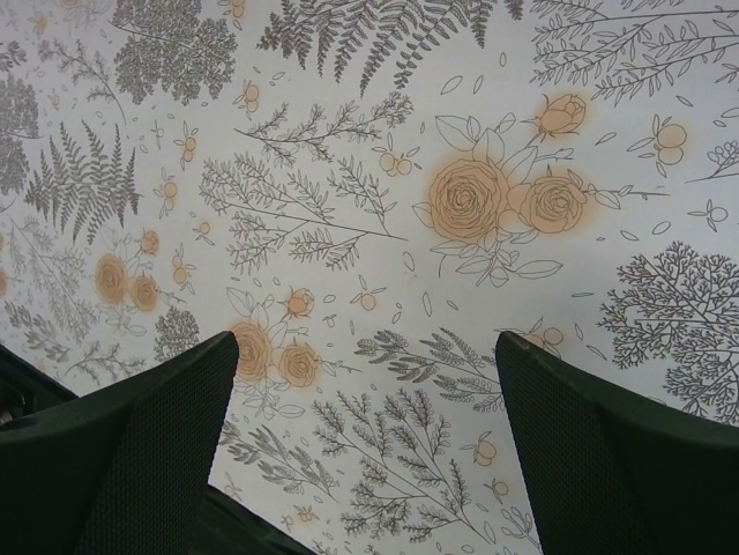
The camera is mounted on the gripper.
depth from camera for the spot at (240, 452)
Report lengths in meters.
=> 0.309 m
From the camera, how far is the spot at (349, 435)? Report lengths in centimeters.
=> 26.8 cm
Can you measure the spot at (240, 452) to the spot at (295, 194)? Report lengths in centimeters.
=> 17.8 cm
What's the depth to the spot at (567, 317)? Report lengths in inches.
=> 8.2 in
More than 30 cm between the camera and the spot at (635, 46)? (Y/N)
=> N
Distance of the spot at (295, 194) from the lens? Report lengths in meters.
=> 0.273 m
